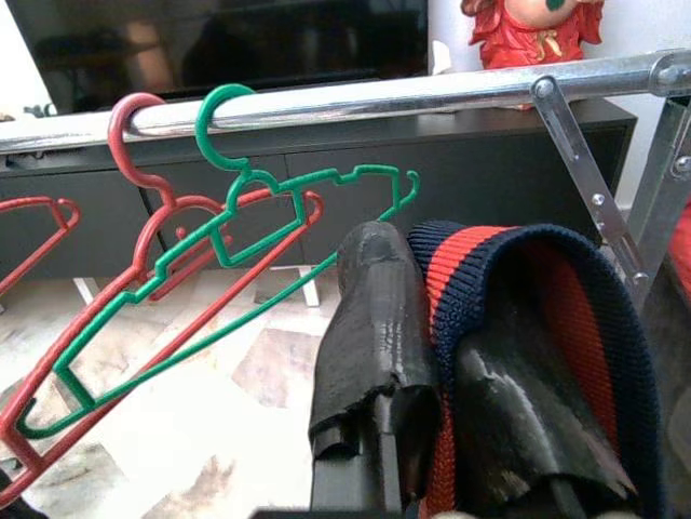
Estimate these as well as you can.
closer one (pixel (592, 47), pixel (655, 207)) - Pixel (655, 207)
depth to pixel (286, 155) - 97.5 cm
depth at pixel (255, 119) - 29.2 cm
farther of pixel (586, 324) and pixel (234, 428) - Pixel (234, 428)
depth to pixel (43, 96) - 134.1 cm
range pixel (286, 155) to pixel (234, 428) - 64.1 cm
